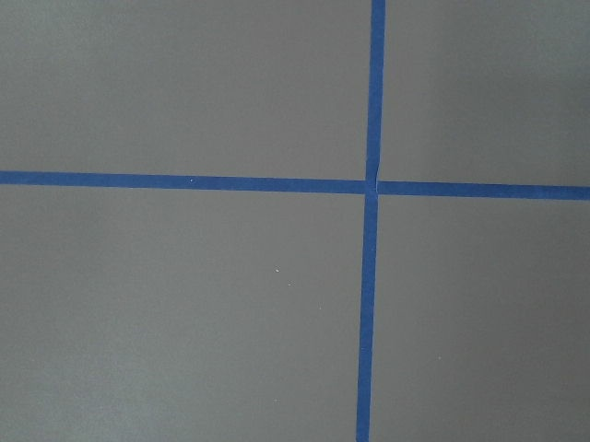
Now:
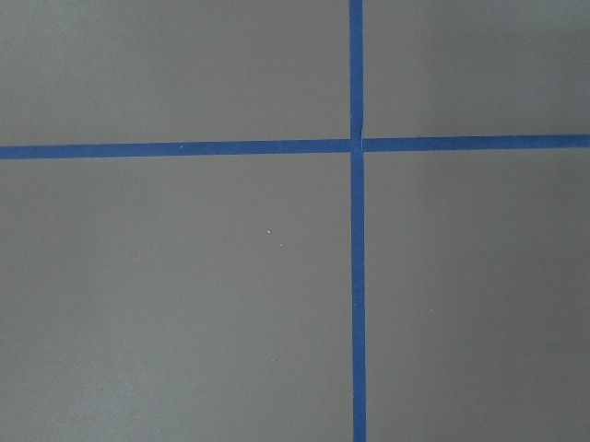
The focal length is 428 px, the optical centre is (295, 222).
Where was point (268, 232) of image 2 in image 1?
[277, 271]
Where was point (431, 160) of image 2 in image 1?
[447, 206]
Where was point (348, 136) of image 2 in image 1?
[362, 178]
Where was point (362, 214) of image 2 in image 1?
[374, 257]
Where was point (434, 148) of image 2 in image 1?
[450, 194]
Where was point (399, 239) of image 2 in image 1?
[410, 285]
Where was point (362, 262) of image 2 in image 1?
[371, 306]
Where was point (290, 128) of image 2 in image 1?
[304, 166]
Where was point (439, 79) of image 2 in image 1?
[459, 124]
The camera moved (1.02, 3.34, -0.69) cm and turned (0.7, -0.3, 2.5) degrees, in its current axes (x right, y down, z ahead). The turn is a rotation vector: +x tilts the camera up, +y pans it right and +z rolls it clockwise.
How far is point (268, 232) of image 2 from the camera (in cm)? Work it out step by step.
Match in image 1: (277, 271)
Lens distortion: small
Without the rotation = (277, 271) rotated by (-0.7, 0.3, -2.5) degrees = (281, 277)
Disparity in y = 277 - 232 = 45 px
Pixels from centre = 277 - 222 = 55 px
Depth = (focal length * move down - pixels from centre * move ahead) / disparity = (428 * 3.34 - 55 * (-0.69)) / 45 = (1429.52 - (-37.95)) / 45 = 1467.47 / 45 = 32.6 cm
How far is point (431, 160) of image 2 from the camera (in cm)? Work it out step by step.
Match in image 1: (447, 206)
Lens distortion: small
Without the rotation = (447, 206) rotated by (-0.7, 0.3, -2.5) degrees = (449, 205)
Disparity in y = 205 - 160 = 45 px
Pixels from centre = 205 - 222 = -17 px
Depth = (focal length * move down - pixels from centre * move ahead) / disparity = (428 * 3.34 - (-17) * (-0.69)) / 45 = (1429.52 - 11.73) / 45 = 1417.79 / 45 = 31.5 cm
